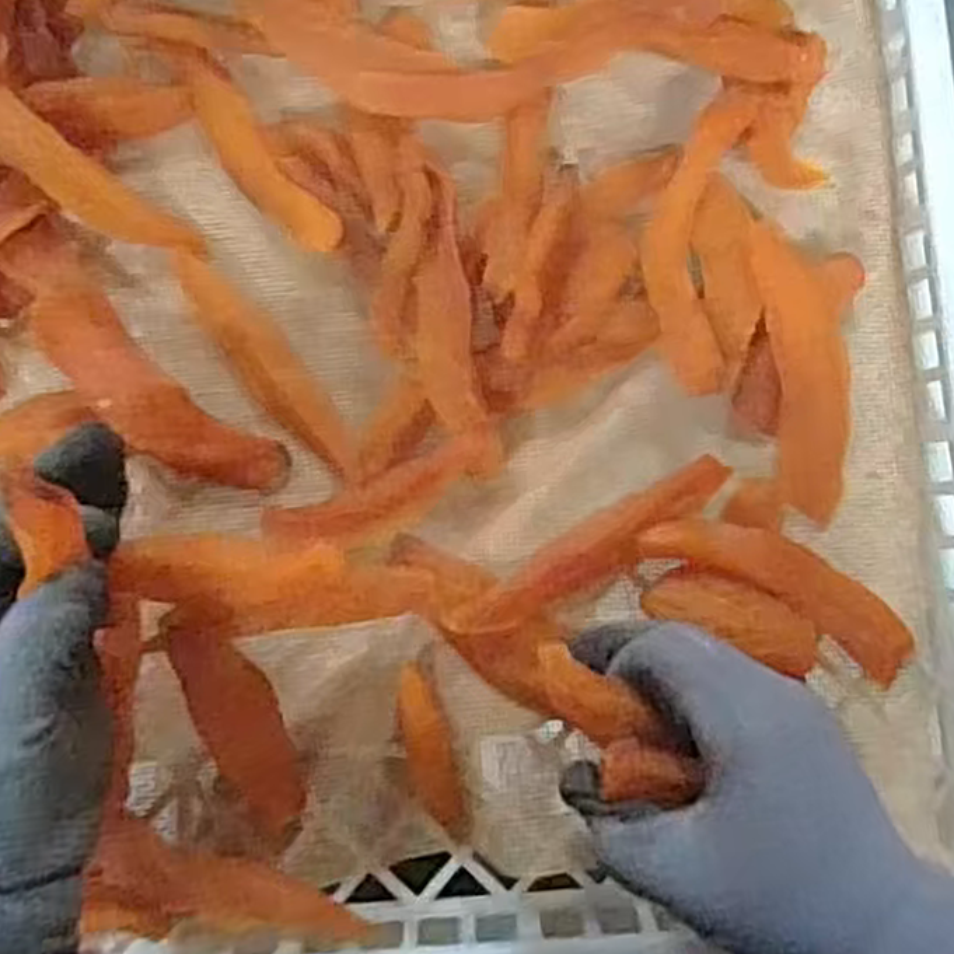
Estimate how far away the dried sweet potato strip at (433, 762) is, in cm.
41.0
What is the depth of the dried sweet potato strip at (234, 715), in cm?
40.2
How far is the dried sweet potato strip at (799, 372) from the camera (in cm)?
44.4
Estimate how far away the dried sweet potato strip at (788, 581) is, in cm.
43.3
